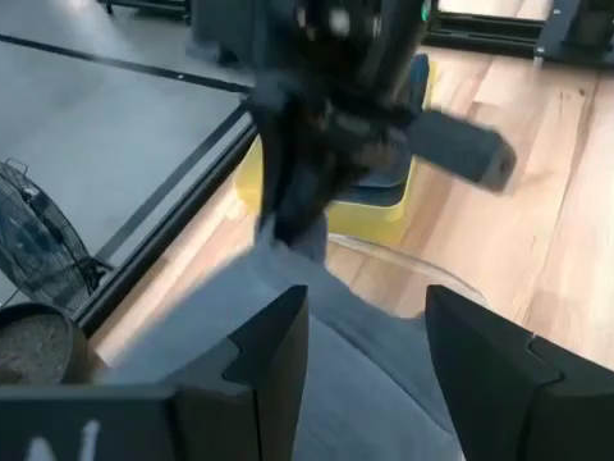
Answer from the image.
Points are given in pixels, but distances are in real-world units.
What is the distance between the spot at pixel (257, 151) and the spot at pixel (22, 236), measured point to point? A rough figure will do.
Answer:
1.1 m
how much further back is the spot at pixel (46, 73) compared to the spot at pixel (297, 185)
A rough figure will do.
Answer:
2.6 m
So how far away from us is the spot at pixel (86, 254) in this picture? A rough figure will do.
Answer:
1.3 m
